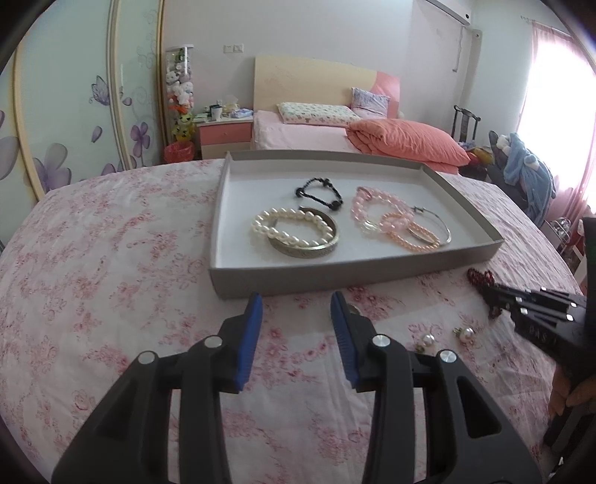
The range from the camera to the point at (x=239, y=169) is 29 cm.
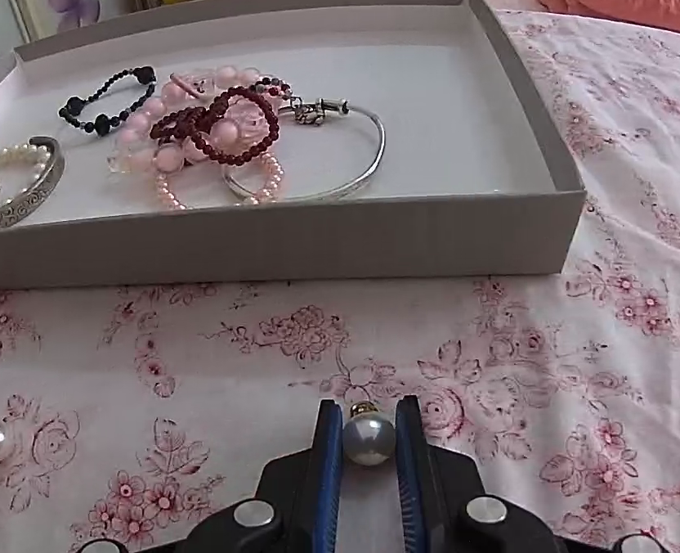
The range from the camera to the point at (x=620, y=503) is 10 cm.
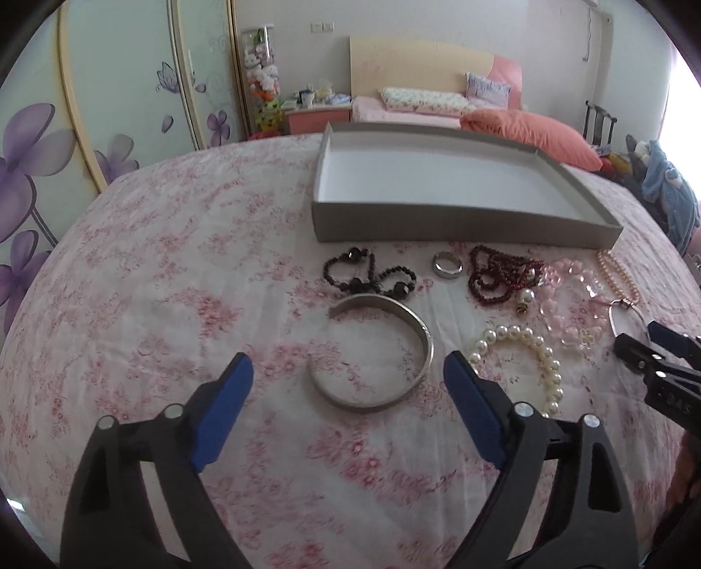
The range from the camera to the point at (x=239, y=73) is 147 cm.
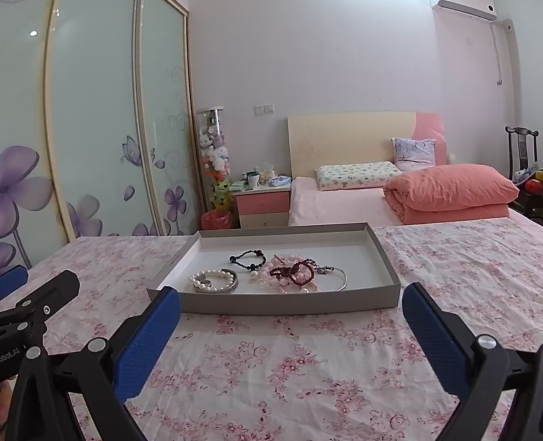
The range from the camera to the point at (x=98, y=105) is 112 cm.
